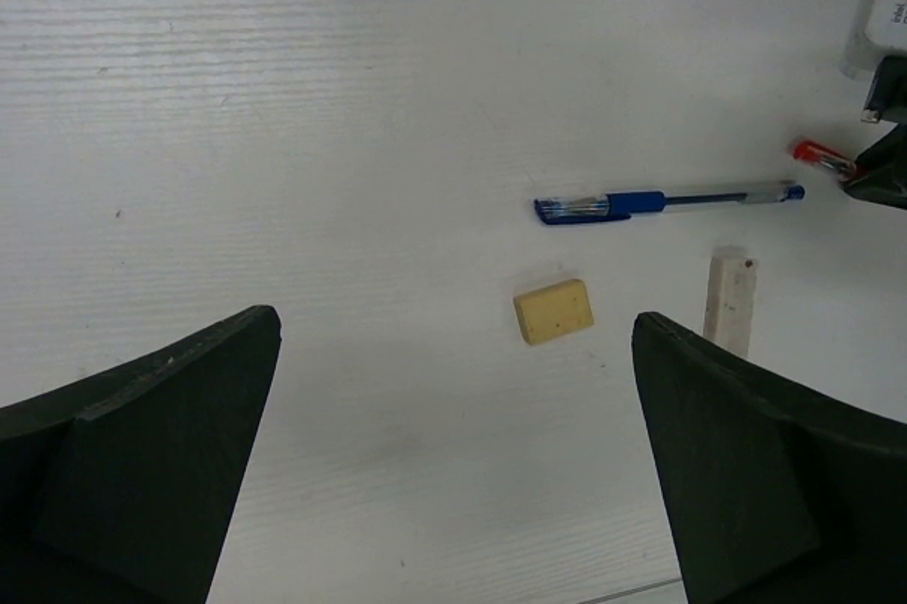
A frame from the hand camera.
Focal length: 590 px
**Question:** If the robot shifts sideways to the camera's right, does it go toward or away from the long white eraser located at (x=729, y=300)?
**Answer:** toward

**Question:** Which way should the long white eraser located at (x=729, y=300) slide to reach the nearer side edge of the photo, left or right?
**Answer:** right

